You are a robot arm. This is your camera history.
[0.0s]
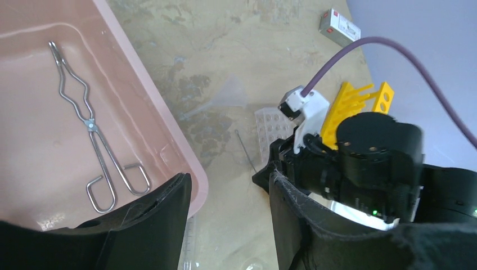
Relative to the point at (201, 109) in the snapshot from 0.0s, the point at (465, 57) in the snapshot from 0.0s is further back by 11.6 cm.
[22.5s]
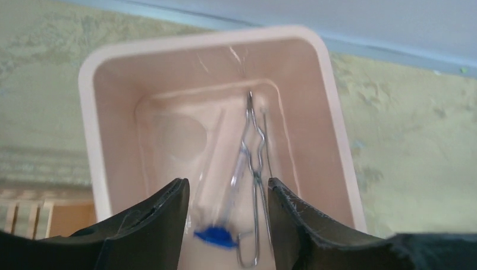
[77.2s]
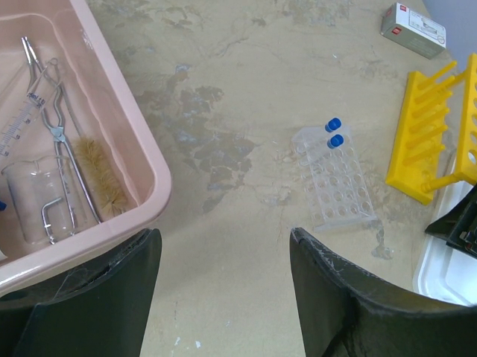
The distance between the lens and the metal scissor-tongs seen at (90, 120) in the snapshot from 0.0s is 33.3 cm.
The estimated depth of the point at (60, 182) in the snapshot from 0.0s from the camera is 30.7 cm.
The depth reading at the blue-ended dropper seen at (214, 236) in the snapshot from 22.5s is 29.7 cm.
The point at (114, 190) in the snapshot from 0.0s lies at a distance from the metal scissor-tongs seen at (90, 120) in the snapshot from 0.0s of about 10.3 cm.
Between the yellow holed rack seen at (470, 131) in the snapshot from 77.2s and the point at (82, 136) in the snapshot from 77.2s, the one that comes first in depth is the point at (82, 136) in the snapshot from 77.2s.
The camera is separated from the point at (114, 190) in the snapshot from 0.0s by 33.3 cm.
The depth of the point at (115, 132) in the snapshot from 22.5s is 23.0 cm.
